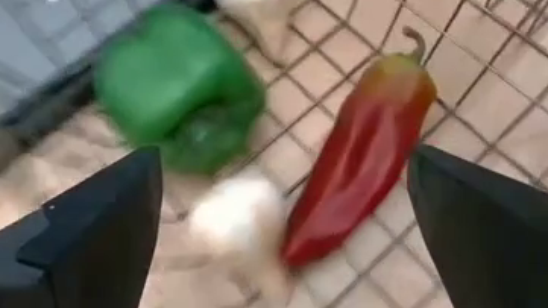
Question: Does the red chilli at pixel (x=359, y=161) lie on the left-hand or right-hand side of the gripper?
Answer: Right.

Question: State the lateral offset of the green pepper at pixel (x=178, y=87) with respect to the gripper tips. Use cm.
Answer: 3.9 cm to the left.

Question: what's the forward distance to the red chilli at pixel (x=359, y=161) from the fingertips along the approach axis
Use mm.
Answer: 119 mm.

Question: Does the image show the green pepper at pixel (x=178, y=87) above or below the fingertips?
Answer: Above.

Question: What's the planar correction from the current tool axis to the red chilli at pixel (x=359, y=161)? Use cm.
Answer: 4.7 cm to the right and 6.0 cm down.

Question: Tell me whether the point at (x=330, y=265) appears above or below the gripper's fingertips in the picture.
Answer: Below.

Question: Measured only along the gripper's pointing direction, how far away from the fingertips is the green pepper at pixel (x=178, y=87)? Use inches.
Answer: 4.5 in.

